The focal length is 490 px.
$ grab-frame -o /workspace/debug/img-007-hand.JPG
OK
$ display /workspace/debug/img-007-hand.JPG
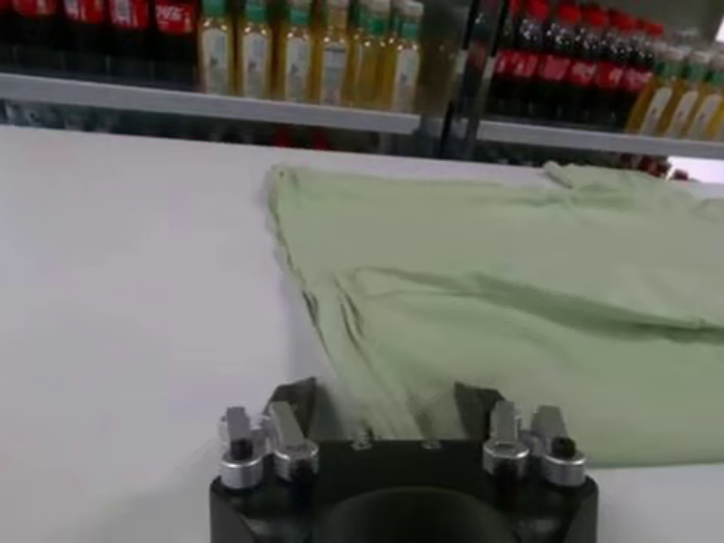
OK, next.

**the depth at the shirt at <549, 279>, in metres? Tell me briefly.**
Maybe 0.361 m.

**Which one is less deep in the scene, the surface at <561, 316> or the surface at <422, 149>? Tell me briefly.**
Closer: the surface at <561, 316>

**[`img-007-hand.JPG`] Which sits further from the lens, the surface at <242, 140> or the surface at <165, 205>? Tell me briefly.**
The surface at <242, 140> is farther.

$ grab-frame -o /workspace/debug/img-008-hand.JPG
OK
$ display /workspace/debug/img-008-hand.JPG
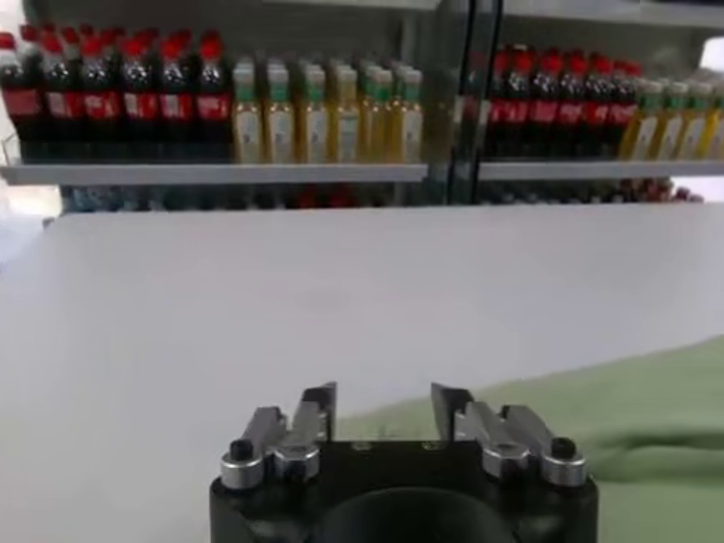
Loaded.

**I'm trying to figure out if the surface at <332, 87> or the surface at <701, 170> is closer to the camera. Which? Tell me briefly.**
Pretty sure it's the surface at <332, 87>.

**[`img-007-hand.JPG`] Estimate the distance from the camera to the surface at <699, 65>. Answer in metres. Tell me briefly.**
I'd say 1.106 m.

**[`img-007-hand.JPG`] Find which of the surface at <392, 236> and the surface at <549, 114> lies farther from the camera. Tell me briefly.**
The surface at <549, 114>, it's more distant.

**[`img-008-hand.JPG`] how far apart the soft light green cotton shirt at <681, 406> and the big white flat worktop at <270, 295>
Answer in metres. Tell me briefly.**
approx 0.328 m

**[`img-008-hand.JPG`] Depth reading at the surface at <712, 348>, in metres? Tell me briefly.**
I'd estimate 0.397 m.

